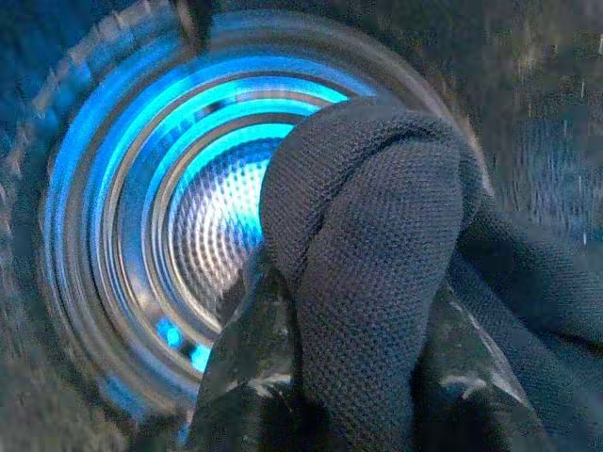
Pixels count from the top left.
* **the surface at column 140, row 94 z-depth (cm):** 48.9
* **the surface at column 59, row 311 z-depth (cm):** 41.4
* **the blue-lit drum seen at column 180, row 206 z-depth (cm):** 50.7
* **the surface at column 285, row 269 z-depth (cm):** 6.6
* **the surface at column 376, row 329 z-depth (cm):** 5.4
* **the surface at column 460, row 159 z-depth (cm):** 7.0
